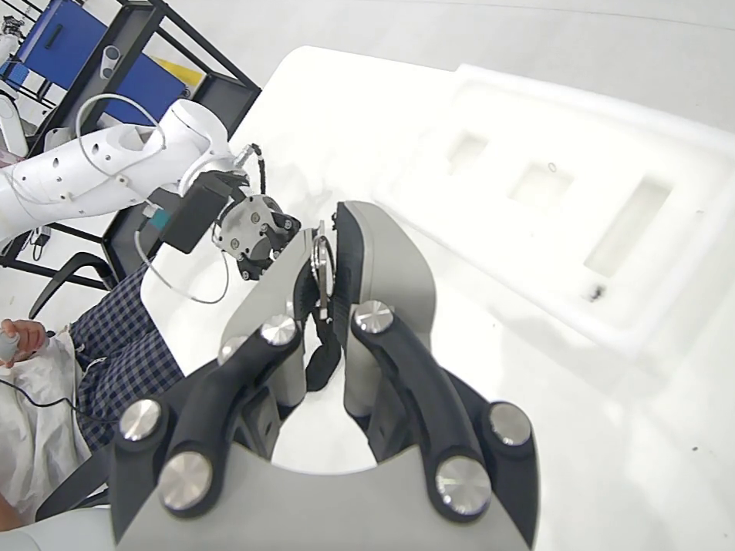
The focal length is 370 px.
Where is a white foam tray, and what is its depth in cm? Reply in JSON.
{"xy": [588, 202], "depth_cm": 33.7}
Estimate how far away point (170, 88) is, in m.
2.12
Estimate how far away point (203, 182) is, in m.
0.31
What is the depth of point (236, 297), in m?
0.58
